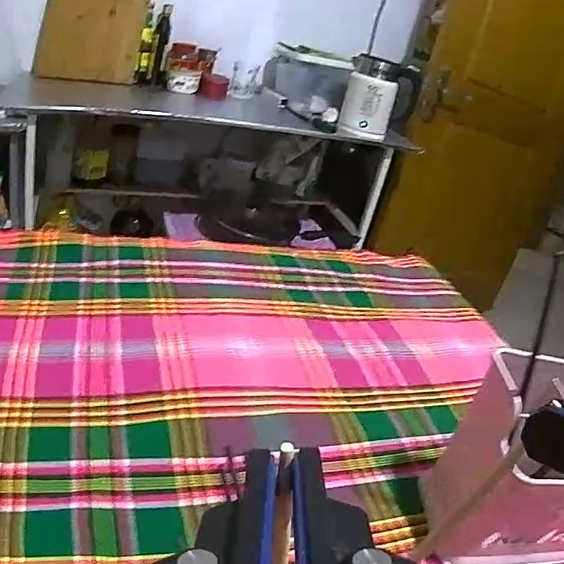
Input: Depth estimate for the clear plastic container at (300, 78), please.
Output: About 1387 mm
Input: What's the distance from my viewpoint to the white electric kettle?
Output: About 1246 mm
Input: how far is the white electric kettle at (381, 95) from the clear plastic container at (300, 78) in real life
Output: About 288 mm
